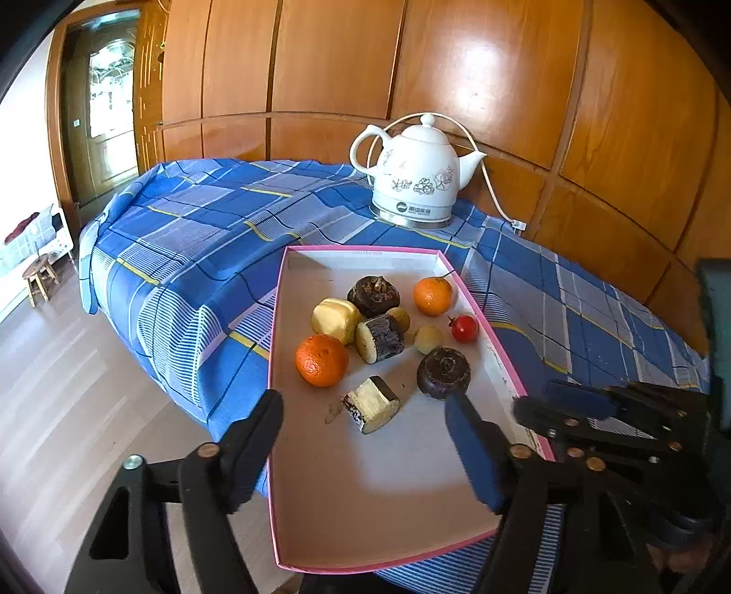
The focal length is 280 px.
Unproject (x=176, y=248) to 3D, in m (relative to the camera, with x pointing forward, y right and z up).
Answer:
(0.341, -0.278, 0.104)

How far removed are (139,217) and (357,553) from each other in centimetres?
65.7

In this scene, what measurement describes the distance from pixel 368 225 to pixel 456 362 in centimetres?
29.7

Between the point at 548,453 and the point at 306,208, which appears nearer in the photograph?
the point at 548,453

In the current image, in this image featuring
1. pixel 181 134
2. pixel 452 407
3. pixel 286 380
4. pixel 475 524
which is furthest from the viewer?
pixel 181 134

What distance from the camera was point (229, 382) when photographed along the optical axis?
216 millimetres

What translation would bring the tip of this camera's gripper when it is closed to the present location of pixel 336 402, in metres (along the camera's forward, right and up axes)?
(0.072, -0.020, -0.027)

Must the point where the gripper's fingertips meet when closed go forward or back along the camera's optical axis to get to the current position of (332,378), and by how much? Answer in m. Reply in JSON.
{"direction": "forward", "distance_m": 0.063}

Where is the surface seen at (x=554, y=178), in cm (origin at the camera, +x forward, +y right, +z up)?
(43.7, 40.6, 29.8)

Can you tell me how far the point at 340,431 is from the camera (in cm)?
18.7

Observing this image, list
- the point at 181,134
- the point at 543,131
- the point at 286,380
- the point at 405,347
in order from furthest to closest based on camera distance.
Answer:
the point at 181,134 → the point at 543,131 → the point at 405,347 → the point at 286,380

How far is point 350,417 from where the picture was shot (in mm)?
196

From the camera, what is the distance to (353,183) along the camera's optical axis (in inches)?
22.21

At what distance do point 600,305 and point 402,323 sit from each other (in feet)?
1.38

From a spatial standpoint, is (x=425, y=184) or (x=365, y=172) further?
(x=365, y=172)

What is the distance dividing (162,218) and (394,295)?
1.593ft

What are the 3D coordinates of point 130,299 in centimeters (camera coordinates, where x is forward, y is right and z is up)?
(27.6, -30.7, 2.6)

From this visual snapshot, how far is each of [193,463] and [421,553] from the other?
0.14 metres

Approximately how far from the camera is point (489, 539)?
0.387 ft

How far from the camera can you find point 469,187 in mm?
550

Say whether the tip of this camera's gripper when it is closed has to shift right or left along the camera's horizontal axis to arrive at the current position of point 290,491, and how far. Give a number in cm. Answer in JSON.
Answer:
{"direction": "left", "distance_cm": 4.5}

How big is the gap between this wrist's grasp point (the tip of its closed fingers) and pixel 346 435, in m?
0.07

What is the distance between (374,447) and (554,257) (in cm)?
53.5

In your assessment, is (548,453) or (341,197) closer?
(548,453)

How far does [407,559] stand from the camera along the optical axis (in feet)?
0.37

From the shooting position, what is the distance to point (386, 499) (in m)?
0.15

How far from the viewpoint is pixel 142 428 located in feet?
2.01
